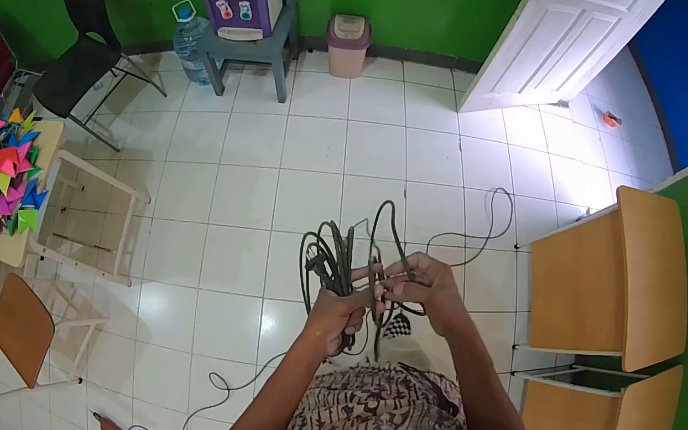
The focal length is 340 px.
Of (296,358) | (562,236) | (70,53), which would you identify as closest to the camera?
(296,358)

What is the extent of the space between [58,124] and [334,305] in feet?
3.342

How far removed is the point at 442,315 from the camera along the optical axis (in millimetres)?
431

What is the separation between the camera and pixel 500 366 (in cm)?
138.8

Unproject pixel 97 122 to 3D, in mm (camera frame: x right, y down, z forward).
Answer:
(-1456, -567, 1586)

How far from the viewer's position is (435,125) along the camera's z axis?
1688 mm

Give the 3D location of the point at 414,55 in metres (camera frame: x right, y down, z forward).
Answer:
(0.427, -0.931, 1.816)

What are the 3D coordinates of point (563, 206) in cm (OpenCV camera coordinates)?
(125.3, -5.4, 164.0)

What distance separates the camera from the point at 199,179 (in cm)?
154.2

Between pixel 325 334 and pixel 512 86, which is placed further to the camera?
pixel 512 86

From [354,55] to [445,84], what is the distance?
0.570 meters

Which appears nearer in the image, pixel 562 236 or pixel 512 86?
pixel 562 236

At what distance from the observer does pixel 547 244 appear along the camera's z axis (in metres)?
1.076

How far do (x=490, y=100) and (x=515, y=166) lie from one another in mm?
378

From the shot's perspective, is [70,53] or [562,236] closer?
[562,236]

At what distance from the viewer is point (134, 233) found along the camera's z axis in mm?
1423

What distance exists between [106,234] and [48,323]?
666 millimetres

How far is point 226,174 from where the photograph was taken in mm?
1562

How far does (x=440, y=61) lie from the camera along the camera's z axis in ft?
5.881

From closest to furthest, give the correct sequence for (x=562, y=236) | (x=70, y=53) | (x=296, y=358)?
(x=296, y=358), (x=562, y=236), (x=70, y=53)

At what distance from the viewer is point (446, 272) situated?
1.525ft

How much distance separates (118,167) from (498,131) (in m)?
2.088

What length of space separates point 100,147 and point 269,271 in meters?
1.222
